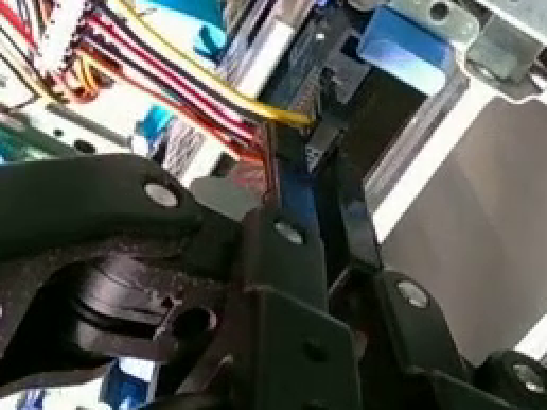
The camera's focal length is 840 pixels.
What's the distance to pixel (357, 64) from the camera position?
16.5 cm

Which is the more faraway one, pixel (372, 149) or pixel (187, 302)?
pixel (372, 149)

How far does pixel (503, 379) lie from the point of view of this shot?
11.8 cm

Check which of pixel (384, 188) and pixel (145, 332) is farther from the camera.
pixel (384, 188)

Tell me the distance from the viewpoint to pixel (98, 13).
15.1 cm

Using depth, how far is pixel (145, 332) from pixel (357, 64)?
7.7 cm

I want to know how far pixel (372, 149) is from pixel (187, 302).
7.3 cm

